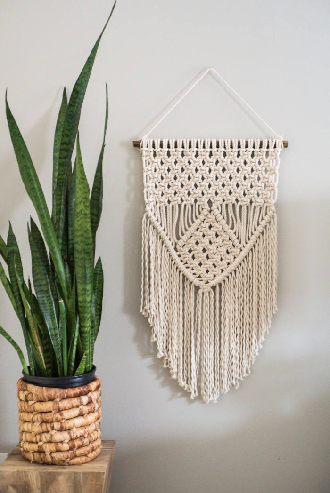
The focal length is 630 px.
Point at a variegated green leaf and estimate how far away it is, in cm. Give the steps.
Position in the image: (70, 135)
Endpoints: (61, 242), (115, 2)
Size in pixels = √((115 - 61)² + (242 - 2)²) = 246 px
Real size ≈ 50.9 cm
Distance = focal length · real size / size in pixels = 630 · 50.9 / 246 = 130.4 cm
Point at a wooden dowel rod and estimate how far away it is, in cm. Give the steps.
Position in the image: (176, 144)
Endpoints: (133, 143), (287, 144)
Size in pixels = √((287 - 133)² + (144 - 143)²) = 154 px
Real size ≈ 36.8 cm
Distance = focal length · real size / size in pixels = 630 · 36.8 / 154 = 150.5 cm
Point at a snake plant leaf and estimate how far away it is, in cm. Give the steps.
Position in the image: (84, 255)
Endpoints: (78, 133), (88, 369)
Size in pixels = √((88 - 78)² + (369 - 133)²) = 236 px
Real size ≈ 47.3 cm
Distance = focal length · real size / size in pixels = 630 · 47.3 / 236 = 126.3 cm
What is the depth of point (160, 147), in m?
1.521
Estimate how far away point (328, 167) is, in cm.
153.9
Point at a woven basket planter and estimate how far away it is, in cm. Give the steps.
Position in the image: (60, 423)
Endpoints: (18, 415), (100, 430)
Size in pixels = √((100 - 18)² + (430 - 415)²) = 83 px
Real size ≈ 16.5 cm
Distance = focal length · real size / size in pixels = 630 · 16.5 / 83 = 125.2 cm
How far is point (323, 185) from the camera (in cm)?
153.9
